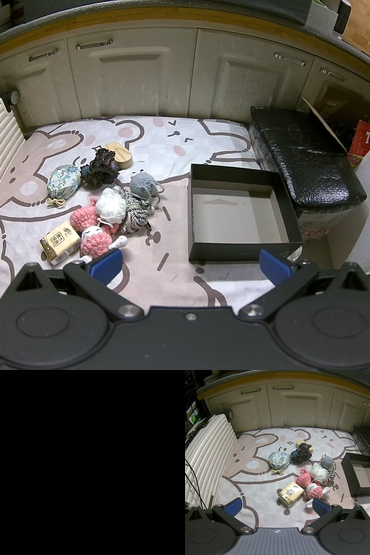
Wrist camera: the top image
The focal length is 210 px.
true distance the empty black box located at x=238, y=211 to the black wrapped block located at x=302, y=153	22.4 centimeters.
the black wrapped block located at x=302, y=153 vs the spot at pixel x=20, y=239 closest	The spot at pixel x=20, y=239.
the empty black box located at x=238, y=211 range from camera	43.3 centimeters.
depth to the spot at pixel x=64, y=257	32.4 centimeters.
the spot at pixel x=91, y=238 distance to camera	31.2 centimeters.
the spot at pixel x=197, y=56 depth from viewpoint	49.0 centimeters.
